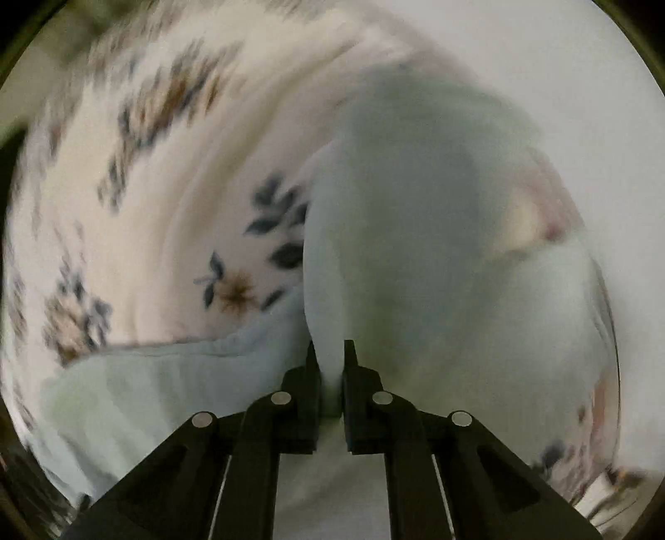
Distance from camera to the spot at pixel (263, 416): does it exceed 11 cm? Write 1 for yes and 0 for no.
0

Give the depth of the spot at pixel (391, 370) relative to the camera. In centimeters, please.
11.7

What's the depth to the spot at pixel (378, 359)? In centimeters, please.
11.9

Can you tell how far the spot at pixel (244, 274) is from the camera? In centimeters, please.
13.7

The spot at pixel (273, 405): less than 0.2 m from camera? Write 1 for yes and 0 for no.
1

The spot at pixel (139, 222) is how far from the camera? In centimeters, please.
15.3

